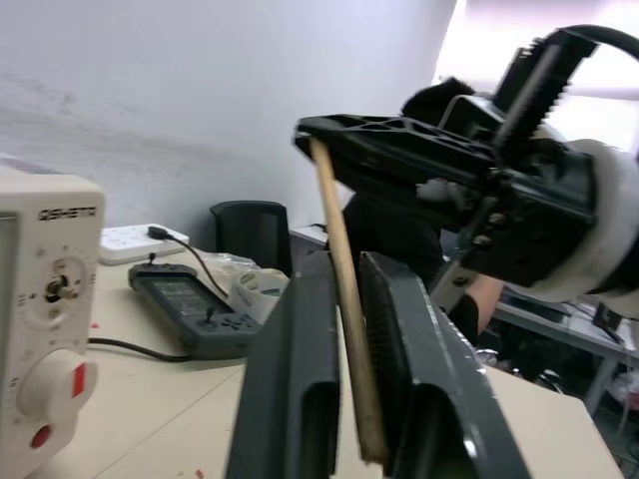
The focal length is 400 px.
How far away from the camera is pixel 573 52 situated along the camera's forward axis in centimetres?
12.7

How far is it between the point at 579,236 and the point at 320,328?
11.3 centimetres

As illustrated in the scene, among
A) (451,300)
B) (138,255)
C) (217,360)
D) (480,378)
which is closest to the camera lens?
(480,378)

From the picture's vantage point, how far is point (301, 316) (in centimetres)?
6.9

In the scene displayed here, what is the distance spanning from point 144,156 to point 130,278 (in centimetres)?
37.4

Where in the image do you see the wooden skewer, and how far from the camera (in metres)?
(345, 299), 0.085 metres

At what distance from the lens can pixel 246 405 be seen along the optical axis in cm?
6.0

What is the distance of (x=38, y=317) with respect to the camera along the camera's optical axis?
0.623 ft

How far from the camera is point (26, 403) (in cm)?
19.4

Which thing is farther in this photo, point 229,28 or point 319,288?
point 229,28

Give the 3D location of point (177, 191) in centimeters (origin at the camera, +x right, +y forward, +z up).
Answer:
(-31.9, 91.2, 11.5)

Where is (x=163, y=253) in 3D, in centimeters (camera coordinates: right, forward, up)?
(-25.7, 66.8, -2.2)

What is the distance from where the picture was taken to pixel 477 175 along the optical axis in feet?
0.453

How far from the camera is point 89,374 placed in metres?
0.223

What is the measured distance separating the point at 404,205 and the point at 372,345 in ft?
0.271

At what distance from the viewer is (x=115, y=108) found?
0.729 metres

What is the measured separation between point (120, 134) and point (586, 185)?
79.7cm

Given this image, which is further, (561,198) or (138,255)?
(138,255)
